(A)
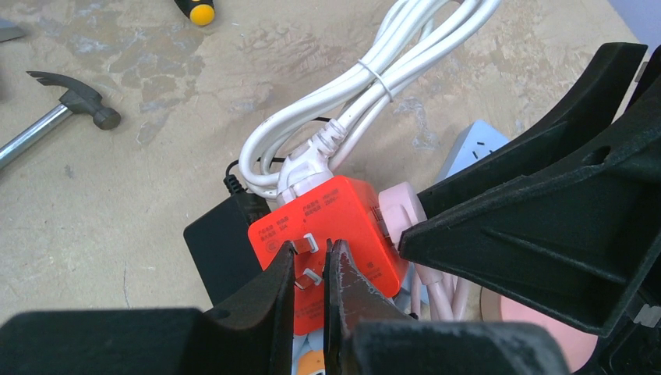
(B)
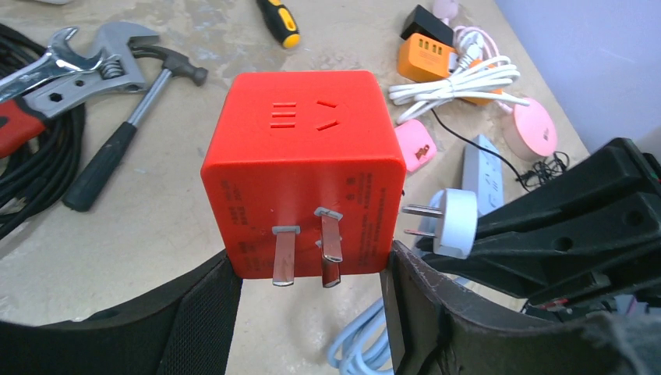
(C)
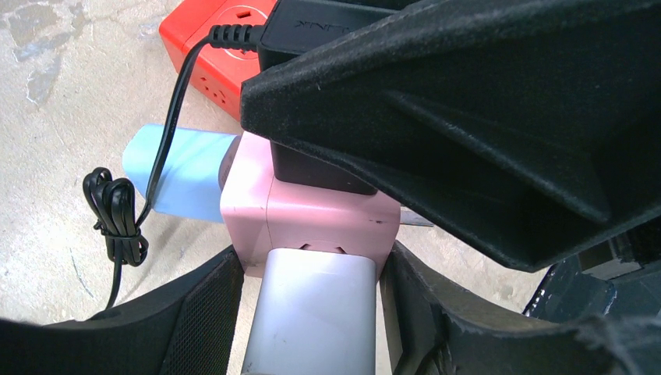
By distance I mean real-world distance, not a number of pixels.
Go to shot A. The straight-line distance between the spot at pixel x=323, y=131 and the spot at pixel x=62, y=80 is 21.2 cm.
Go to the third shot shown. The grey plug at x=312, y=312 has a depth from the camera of 10.5 cm.
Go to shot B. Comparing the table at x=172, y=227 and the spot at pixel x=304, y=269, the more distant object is the table at x=172, y=227.
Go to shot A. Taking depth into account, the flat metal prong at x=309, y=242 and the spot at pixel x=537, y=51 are 38.6 cm apart.
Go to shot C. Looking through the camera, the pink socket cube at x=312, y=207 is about 10.0 cm away.
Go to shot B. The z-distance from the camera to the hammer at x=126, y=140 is 27.8 cm.
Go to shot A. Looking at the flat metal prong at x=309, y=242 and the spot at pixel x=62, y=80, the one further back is the spot at pixel x=62, y=80.
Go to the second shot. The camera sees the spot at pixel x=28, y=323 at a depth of 23.2 cm.
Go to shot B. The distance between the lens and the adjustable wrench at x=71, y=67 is 26.6 cm.
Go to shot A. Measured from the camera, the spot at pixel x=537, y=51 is 38.7 cm away.
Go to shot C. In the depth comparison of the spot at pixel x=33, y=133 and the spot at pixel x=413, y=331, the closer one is the spot at pixel x=413, y=331.
